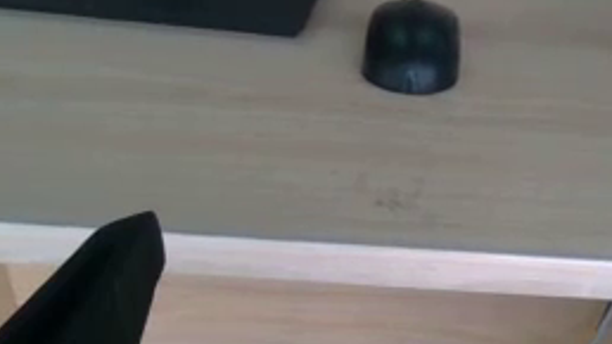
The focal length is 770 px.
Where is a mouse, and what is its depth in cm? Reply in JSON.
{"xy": [411, 65], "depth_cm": 38.3}
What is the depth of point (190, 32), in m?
0.43
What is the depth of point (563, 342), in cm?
92.3
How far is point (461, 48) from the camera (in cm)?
44.1
